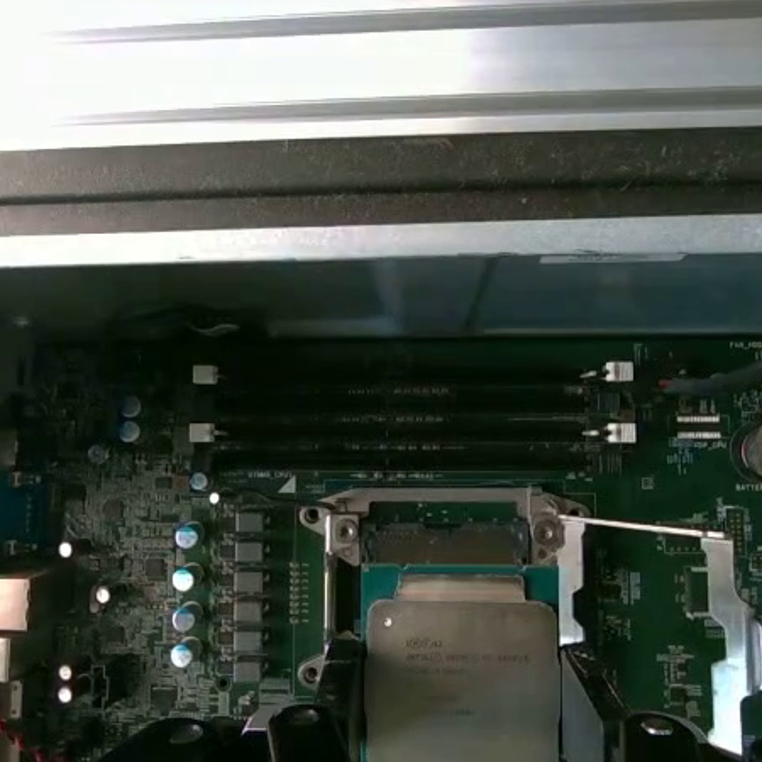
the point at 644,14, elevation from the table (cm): 0
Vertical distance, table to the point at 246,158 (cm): 17
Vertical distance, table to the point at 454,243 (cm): 17
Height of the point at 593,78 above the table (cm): 0
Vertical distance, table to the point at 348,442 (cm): 2
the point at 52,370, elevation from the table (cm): 2
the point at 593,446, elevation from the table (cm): 2
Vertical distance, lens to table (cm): 27
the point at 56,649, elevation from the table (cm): 2
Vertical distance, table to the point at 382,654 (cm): 11
